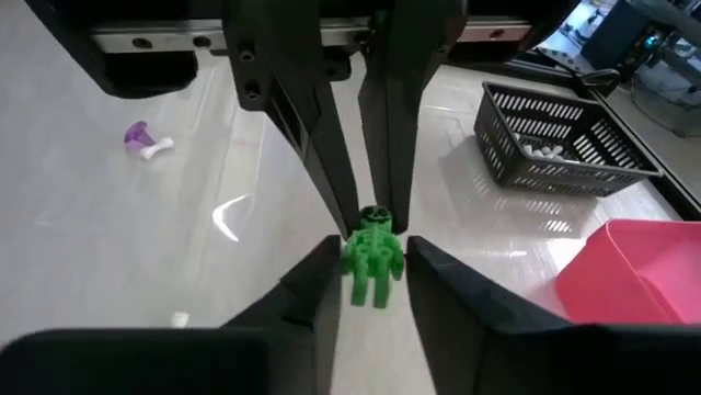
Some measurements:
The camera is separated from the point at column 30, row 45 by 31.7 centimetres.
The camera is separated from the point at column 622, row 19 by 275.9 centimetres.
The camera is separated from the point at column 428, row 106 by 41.0 centimetres.
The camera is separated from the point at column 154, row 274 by 21.1 centimetres.
